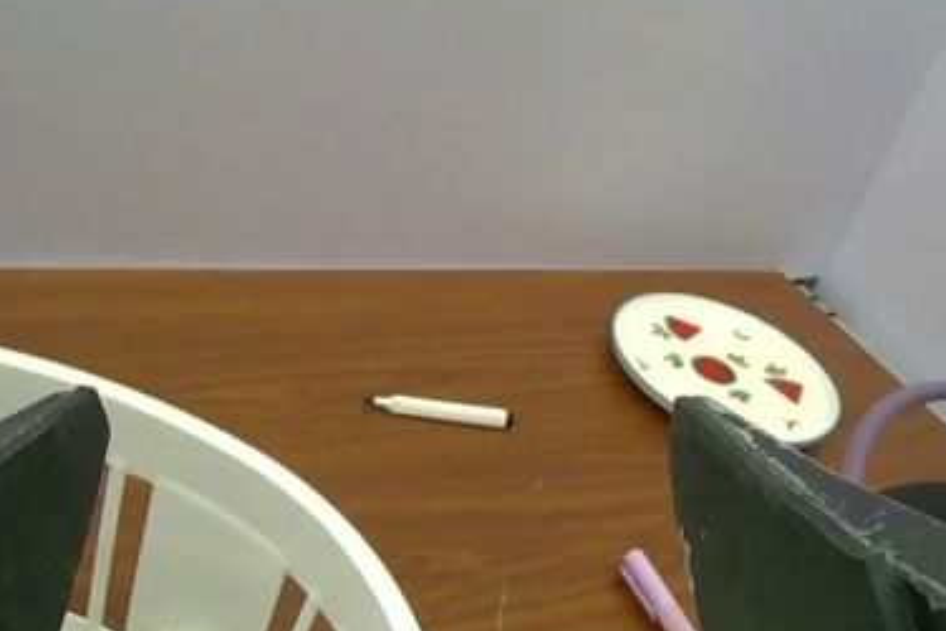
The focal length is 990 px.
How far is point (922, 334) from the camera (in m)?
1.006
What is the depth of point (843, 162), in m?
1.029
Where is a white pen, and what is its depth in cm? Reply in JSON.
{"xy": [407, 405], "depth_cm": 71.7}
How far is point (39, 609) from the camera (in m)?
0.125
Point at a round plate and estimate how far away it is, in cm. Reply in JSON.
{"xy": [677, 342], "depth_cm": 88.4}
